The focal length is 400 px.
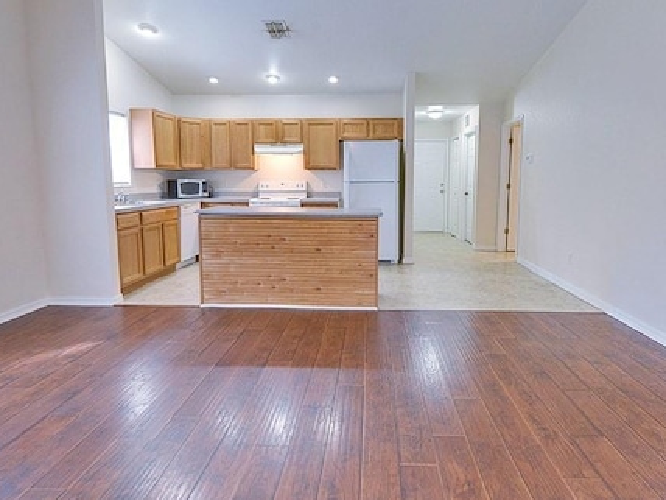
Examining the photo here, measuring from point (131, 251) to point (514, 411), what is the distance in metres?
3.90

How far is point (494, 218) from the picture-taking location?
6583 millimetres

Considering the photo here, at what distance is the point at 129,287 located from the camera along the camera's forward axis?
14.7ft

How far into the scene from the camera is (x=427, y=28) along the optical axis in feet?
14.1

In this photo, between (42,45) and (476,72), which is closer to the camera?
(42,45)

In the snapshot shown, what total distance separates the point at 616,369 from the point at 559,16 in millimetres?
3605

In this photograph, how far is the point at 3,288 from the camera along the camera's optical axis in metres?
3.61

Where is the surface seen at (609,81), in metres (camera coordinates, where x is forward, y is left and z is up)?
(3.41, -2.52, 1.53)

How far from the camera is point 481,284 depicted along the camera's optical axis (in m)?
4.58

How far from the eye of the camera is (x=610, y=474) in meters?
1.66

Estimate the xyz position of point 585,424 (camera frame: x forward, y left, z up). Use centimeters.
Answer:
(199, -125, -85)

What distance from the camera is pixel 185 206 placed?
5.59 m

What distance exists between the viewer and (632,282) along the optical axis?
10.6ft

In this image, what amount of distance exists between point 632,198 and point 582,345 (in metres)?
1.31

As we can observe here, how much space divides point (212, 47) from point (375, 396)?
4542mm

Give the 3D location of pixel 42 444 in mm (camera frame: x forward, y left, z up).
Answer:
(1978, 1306, -868)

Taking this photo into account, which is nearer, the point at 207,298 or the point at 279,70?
the point at 207,298

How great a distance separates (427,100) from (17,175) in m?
5.38

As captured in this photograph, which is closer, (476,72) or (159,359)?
(159,359)

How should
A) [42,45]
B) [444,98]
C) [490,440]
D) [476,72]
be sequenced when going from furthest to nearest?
[444,98] → [476,72] → [42,45] → [490,440]

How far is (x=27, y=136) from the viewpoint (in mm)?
3689

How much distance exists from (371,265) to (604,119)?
2.55m

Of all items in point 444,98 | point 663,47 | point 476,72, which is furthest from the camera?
point 444,98
